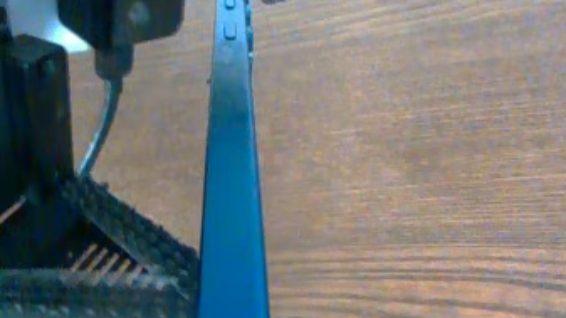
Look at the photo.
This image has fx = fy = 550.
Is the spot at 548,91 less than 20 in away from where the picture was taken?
Yep
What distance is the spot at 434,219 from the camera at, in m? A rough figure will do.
I'd say 0.26 m.
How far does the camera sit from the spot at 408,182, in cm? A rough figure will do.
Maybe 27 cm.
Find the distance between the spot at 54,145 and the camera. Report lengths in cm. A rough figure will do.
17 cm or so.
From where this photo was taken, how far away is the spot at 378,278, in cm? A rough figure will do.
Depth: 26 cm.
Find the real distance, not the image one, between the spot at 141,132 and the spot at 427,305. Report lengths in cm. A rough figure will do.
The distance is about 22 cm.
